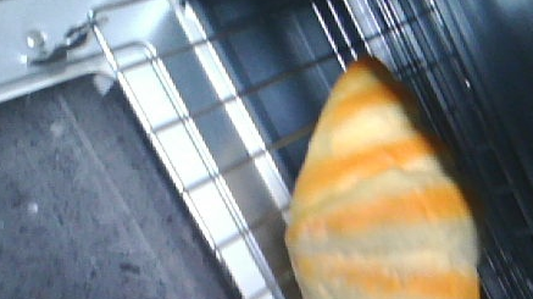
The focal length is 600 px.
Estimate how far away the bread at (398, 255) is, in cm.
21.4
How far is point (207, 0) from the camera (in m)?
0.260
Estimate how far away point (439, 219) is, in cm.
20.1
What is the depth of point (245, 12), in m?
0.272
